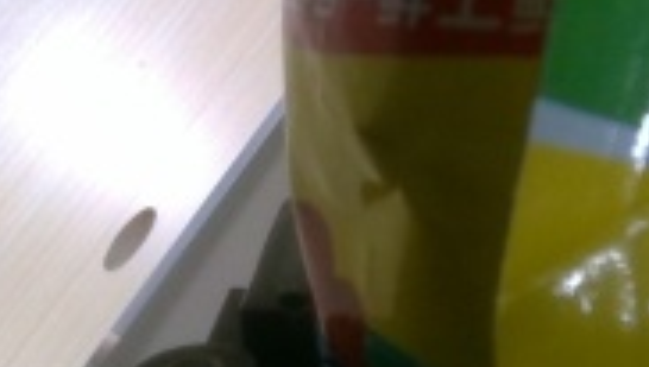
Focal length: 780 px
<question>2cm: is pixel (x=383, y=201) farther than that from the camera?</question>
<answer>yes</answer>
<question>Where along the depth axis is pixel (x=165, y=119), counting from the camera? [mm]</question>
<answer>469mm</answer>
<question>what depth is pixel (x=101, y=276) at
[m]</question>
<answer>0.533m</answer>
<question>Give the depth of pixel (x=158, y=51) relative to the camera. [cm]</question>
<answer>41.3cm</answer>
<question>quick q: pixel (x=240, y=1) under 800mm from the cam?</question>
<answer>yes</answer>
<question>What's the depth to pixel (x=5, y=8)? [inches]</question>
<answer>11.5in</answer>
